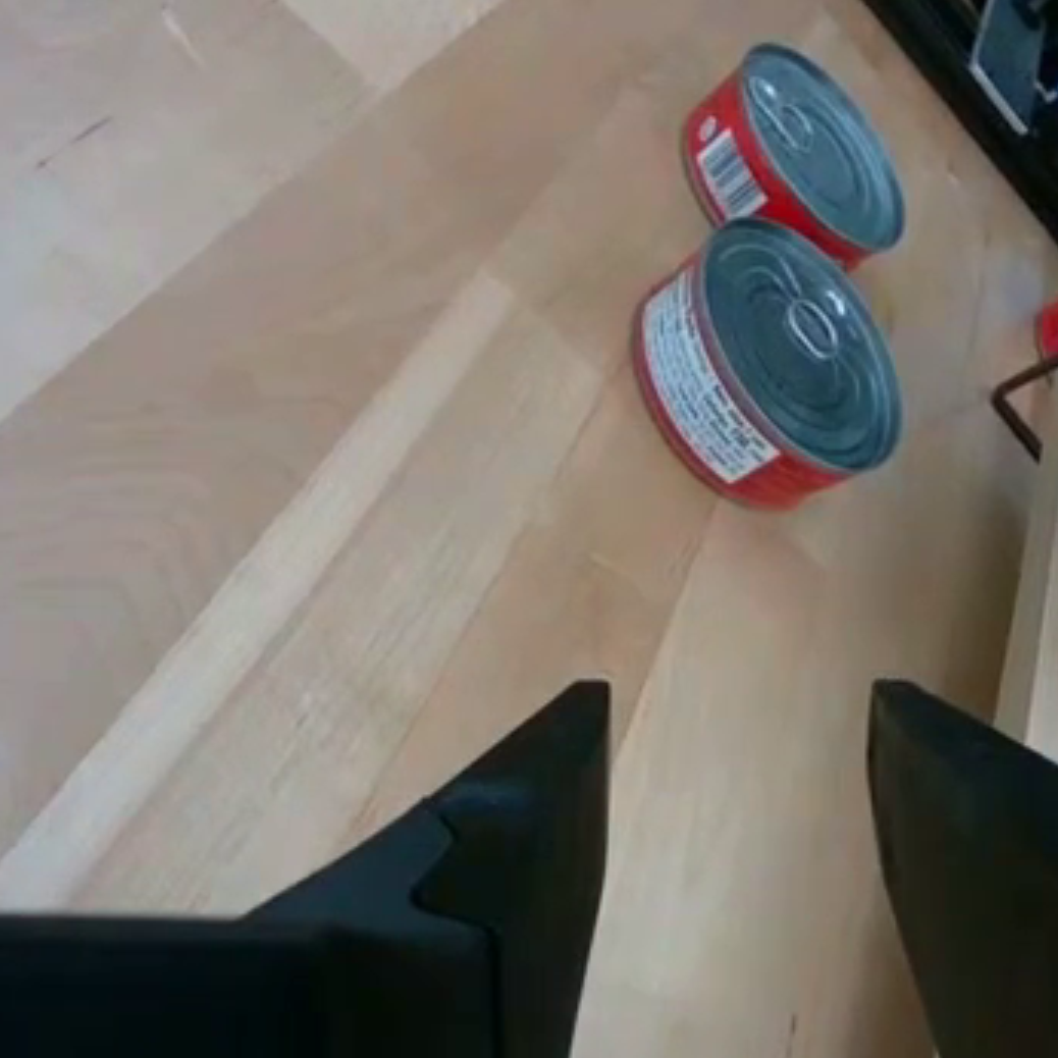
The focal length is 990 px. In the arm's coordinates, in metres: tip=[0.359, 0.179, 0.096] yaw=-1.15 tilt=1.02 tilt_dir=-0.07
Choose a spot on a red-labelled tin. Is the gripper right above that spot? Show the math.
Red-labelled tin: at (790, 166)
Spot straight below the gripper: (352, 872)
Gap right in the picture ≈ 0.106 m
Gap up in the picture ≈ 0.242 m
Picture right, in the arm's axes = (cos(yaw), sin(yaw)) = (cos(-1.15), sin(-1.15)) = (0.408, -0.913)
Picture up, in the arm's axes = (-sin(yaw), cos(yaw)) = (0.913, 0.408)
Move = gap right × picture right + gap up × picture up = 0.106 × (0.408, -0.913) + 0.242 × (0.913, 0.408) = (0.264, 0.002) m
Goal = tip + move = (0.359, 0.179) + (0.264, 0.002) = (0.623, 0.181) m
Length of the move = √(0.264² + 0.002²) = 0.264 m
Lined up (within 0.02 m)? 0.264 ≥ 0.02, so no
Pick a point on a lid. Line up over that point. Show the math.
Lid: at (805, 350)
Spot straight below the gripper: (352, 872)
Gap right in the picture ≈ 0.105 m
Gap up in the picture ≈ 0.161 m
Picture right, in the arm's axes = (cos(yaw), sin(yaw)) = (cos(-1.15), sin(-1.15)) = (0.408, -0.913)
Picture up, in the arm's axes = (-sin(yaw), cos(yaw)) = (0.913, 0.408)
Move = gap right × picture right + gap up × picture up = 0.105 × (0.408, -0.913) + 0.161 × (0.913, 0.408) = (0.190, -0.030) m
Goal = tip + move = (0.359, 0.179) + (0.190, -0.030) = (0.549, 0.149) m
Length of the move = √(0.190² + (-0.030)²) = 0.192 m
Lined up to begin with (within 0.02 m)? 0.192 ≥ 0.02, so no
